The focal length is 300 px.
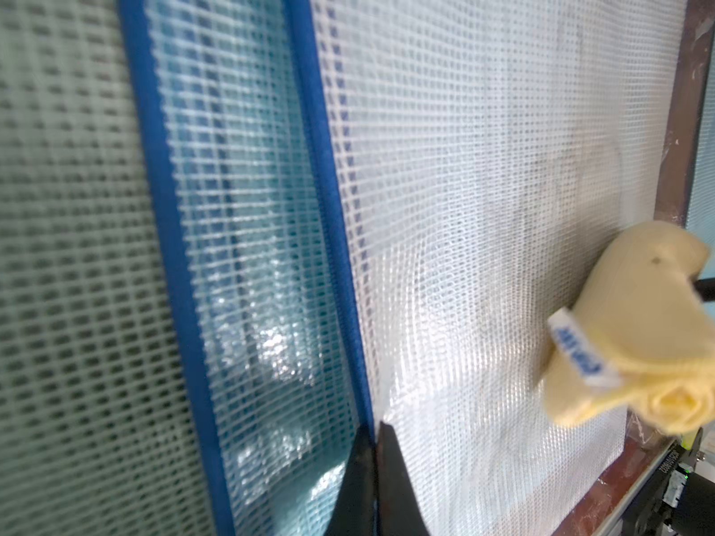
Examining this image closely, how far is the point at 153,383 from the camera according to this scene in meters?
0.07

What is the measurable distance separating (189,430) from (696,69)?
1.079 ft

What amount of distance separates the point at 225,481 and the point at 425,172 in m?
0.10

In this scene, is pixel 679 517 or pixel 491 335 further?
pixel 679 517

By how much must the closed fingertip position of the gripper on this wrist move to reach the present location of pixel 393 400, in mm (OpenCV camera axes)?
(7, -6, 10)

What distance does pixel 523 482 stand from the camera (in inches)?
6.31

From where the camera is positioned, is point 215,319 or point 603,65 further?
point 603,65

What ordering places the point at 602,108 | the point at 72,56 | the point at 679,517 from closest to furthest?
the point at 72,56 → the point at 602,108 → the point at 679,517

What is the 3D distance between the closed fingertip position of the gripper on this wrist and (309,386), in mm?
27

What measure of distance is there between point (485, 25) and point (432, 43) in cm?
2.4

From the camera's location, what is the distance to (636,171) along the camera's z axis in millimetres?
165

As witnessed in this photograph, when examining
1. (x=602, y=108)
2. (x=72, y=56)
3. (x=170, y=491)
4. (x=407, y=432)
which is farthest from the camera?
(x=602, y=108)

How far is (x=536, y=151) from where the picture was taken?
11.5 cm

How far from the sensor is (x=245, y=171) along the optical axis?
2.72 inches

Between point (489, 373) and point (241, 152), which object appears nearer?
point (241, 152)

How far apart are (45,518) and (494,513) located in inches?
6.86

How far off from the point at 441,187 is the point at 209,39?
6.8 cm

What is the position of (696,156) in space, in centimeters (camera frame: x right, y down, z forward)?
(25.8, -8.0, 21.2)

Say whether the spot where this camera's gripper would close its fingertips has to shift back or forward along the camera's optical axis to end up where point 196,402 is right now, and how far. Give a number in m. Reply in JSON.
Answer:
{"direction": "back", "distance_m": 0.020}

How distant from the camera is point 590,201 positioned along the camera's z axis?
0.475ft

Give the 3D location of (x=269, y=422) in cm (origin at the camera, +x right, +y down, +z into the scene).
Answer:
(-2.4, 4.1, 8.6)

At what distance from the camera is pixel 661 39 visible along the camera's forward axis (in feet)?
0.51

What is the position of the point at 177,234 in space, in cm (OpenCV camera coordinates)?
(-3.8, -0.7, 6.6)

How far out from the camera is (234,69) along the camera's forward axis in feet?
0.21

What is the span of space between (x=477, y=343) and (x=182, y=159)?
11.2 centimetres

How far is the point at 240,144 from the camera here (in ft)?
0.22

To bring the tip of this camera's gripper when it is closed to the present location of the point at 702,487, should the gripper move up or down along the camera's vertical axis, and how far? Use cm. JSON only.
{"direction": "down", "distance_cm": 16.5}
